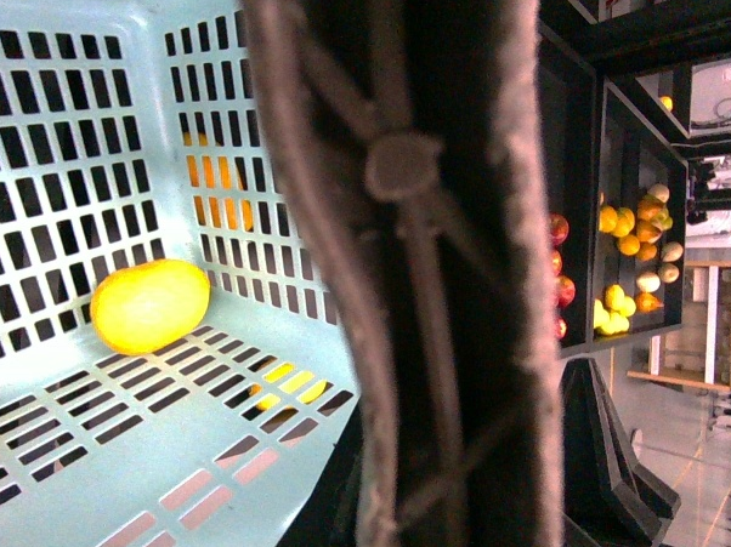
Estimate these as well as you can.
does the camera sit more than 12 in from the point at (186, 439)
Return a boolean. false
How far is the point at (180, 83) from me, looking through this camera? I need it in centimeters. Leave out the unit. 29.6
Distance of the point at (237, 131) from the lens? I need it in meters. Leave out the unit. 0.285
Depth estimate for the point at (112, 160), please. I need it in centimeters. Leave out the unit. 29.5
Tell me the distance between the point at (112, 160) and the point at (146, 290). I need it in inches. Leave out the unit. 3.2
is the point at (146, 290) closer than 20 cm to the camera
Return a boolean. false
